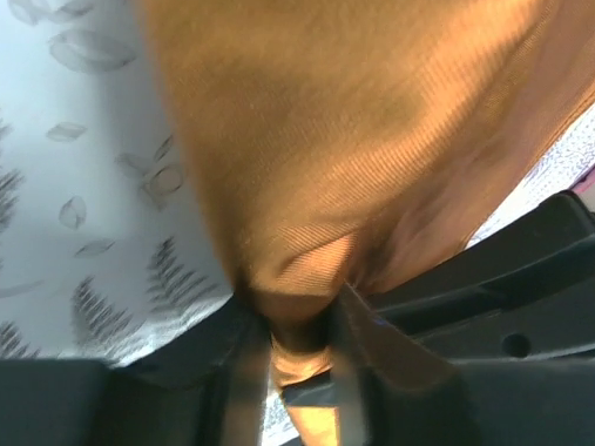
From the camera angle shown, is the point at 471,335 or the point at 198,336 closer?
the point at 198,336

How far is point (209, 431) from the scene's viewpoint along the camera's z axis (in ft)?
0.20

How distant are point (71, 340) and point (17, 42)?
0.254 ft

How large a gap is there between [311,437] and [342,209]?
0.12 metres

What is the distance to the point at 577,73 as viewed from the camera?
192mm

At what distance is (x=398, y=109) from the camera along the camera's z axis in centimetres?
10.7

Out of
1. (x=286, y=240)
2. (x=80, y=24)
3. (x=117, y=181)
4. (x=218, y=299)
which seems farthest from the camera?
(x=218, y=299)

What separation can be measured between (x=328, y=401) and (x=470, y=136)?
102mm

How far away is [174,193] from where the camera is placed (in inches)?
3.92

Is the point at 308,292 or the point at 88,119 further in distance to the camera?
the point at 308,292

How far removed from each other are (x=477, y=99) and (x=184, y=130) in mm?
83

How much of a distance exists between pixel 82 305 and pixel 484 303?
0.14 m

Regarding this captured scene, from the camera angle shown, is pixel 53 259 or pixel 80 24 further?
pixel 53 259

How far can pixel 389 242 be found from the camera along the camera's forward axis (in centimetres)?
16.1

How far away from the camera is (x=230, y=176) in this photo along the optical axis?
3.88 inches

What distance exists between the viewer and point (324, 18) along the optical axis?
83 mm

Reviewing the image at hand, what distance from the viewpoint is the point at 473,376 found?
35mm

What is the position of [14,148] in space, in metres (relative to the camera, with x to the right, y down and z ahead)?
(-0.044, -0.012, 0.071)

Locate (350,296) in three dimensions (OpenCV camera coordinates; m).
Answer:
(0.014, 0.019, 0.117)

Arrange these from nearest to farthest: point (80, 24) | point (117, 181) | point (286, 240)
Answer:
point (80, 24) < point (117, 181) < point (286, 240)

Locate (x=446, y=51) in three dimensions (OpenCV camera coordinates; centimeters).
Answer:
(3.4, -4.0, 10.6)

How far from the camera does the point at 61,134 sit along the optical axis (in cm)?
7.4

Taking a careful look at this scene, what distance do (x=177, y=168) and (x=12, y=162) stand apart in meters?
0.03
